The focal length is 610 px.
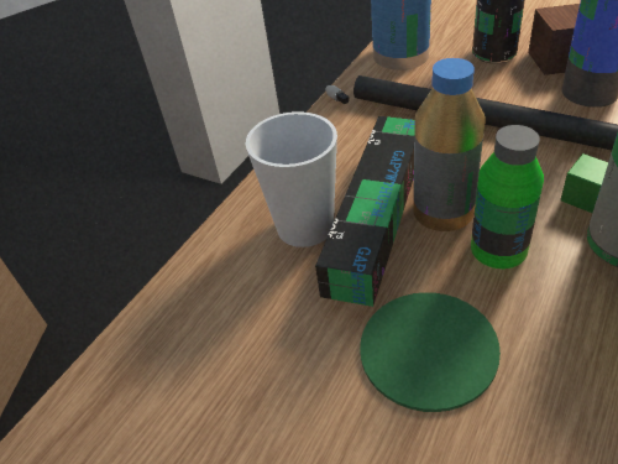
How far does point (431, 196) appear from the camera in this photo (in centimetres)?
49.3

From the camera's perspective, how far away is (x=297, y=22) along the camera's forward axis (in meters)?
2.679

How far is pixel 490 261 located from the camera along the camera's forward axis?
47.7 centimetres

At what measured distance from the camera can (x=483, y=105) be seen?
1.971ft

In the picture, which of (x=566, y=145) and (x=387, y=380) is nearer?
(x=387, y=380)

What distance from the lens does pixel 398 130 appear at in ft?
1.840

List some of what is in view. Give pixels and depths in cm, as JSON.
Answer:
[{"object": "cup", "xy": [297, 184], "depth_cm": 46.2}]

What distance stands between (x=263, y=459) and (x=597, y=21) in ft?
1.620

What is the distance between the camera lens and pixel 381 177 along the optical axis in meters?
0.515

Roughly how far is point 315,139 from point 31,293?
1.420 m

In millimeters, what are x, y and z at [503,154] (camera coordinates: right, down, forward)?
(136, -55, 415)

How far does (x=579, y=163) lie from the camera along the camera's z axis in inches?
20.06

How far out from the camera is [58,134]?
7.316ft

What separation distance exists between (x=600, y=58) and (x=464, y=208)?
23.6 cm

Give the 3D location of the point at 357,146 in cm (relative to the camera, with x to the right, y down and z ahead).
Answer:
(5.0, -8.6, 61.3)

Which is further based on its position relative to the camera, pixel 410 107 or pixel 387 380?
pixel 410 107

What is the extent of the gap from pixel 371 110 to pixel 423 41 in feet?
0.378
